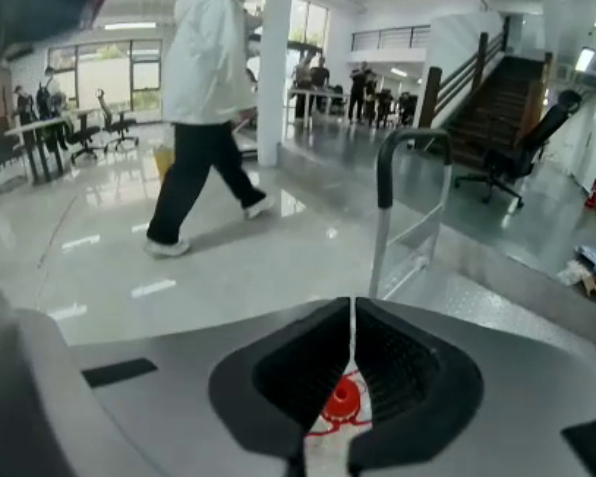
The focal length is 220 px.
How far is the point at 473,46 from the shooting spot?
2.189 metres

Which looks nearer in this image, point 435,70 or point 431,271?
point 431,271

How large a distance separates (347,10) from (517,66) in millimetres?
6049

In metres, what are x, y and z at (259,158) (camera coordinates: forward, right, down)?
(2.675, -0.502, -0.968)

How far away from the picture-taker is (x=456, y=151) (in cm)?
234.4

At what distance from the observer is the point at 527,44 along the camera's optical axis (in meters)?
2.424

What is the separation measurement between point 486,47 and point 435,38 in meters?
2.246

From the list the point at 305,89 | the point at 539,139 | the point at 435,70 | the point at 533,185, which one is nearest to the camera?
the point at 539,139

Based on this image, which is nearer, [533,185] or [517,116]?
[533,185]

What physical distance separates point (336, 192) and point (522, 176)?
1.589m

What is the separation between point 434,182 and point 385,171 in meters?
1.634

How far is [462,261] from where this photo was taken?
41.97 inches

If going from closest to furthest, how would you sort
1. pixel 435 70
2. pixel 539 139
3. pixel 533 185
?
1. pixel 539 139
2. pixel 533 185
3. pixel 435 70

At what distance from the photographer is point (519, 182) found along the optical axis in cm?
176.9

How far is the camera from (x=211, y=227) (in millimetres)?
1601

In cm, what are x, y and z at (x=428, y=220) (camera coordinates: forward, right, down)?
(72.2, 47.6, -5.4)

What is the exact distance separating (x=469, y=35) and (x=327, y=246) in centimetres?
441.4

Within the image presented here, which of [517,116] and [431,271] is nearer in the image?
[431,271]

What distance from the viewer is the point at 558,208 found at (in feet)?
3.925

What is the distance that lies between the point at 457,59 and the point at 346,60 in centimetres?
556.9

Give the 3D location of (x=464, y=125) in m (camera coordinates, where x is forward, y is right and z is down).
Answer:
(2.527, 2.613, -1.754)

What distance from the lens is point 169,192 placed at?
1192 millimetres

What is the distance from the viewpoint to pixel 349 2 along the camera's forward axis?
4.651 meters
